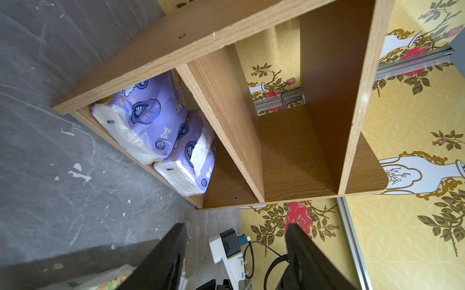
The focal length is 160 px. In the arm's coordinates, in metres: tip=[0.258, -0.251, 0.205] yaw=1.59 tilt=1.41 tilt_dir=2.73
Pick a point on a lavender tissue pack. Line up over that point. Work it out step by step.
Lavender tissue pack: pixel (143, 116)
Going straight down, the gripper lands at: (32, 246)
Gap right in the image ≈ 0.003 m
Gap up in the image ≈ 0.139 m
Image right, in the arm's axes = (cos(yaw), sin(yaw)) = (cos(1.59), sin(1.59)) = (-0.019, 1.000)
Image up, in the arm's axes = (-sin(yaw), cos(yaw)) = (-1.000, -0.019)
Move = gap right × image right + gap up × image up = 0.003 × (-0.019, 1.000) + 0.139 × (-1.000, -0.019) = (-0.139, 0.000) m
New position = tip + move = (0.258, -0.251) + (-0.139, 0.000) = (0.119, -0.251) m
Length of the move = √((-0.139)² + 0.000²) = 0.139 m
Lined up before moving (within 0.02 m)? 0.139 ≥ 0.02, so no
